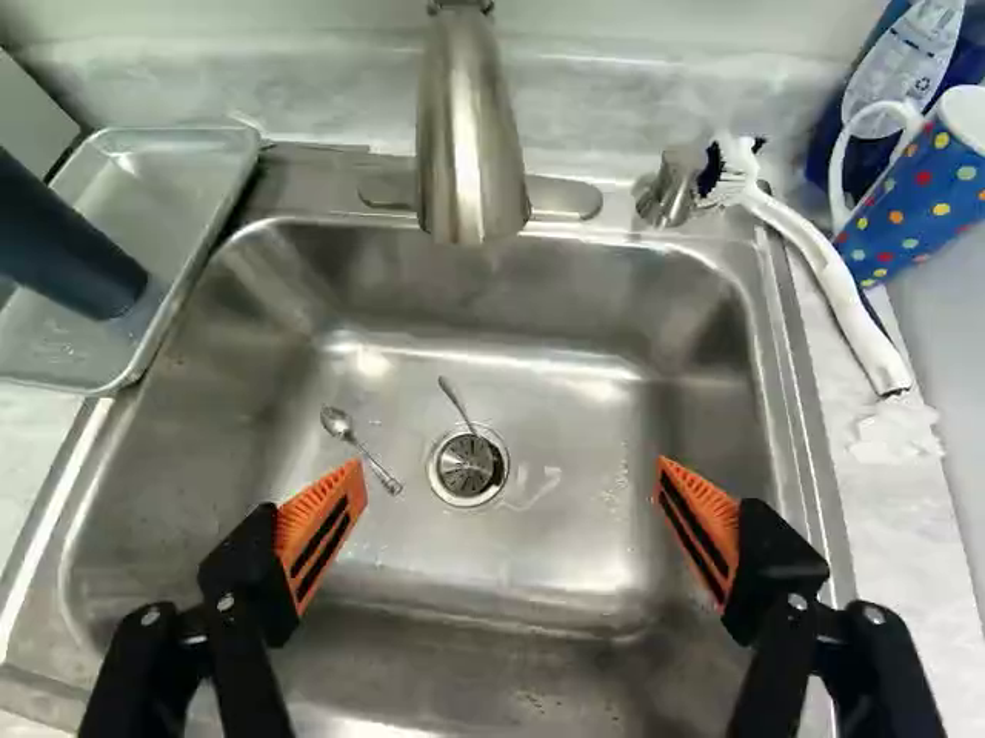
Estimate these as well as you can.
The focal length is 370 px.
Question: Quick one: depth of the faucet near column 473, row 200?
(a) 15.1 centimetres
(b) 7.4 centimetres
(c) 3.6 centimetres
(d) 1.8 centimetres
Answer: (a) 15.1 centimetres

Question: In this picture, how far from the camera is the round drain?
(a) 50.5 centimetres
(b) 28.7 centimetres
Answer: (a) 50.5 centimetres

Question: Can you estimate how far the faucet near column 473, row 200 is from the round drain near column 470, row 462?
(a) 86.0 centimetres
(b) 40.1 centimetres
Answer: (b) 40.1 centimetres

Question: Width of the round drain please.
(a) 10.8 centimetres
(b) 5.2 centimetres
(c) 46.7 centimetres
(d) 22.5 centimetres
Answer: (a) 10.8 centimetres

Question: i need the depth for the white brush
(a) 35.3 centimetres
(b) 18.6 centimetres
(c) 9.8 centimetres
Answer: (a) 35.3 centimetres

